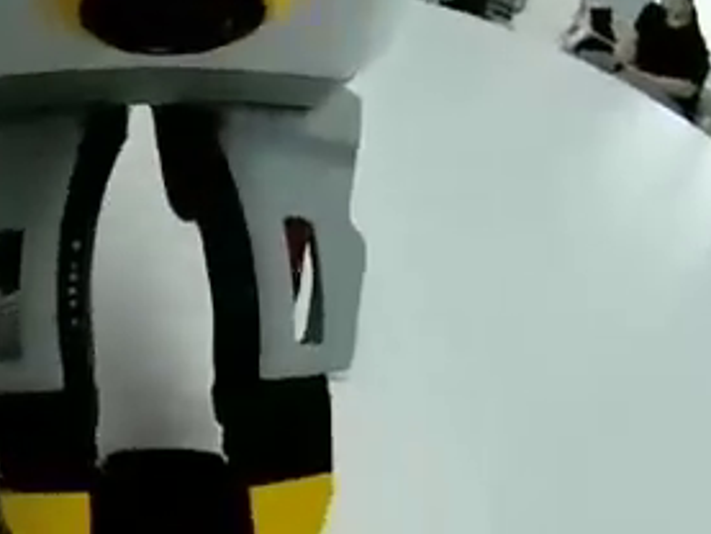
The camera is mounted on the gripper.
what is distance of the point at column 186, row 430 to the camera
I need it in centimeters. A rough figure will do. 16 cm
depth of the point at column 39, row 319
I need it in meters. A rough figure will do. 0.09 m
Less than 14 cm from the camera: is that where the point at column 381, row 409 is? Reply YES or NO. NO
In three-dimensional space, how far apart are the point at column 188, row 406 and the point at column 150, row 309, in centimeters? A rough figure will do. 4 cm
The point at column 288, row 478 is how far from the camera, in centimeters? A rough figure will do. 11 cm
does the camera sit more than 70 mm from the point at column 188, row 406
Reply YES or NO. YES
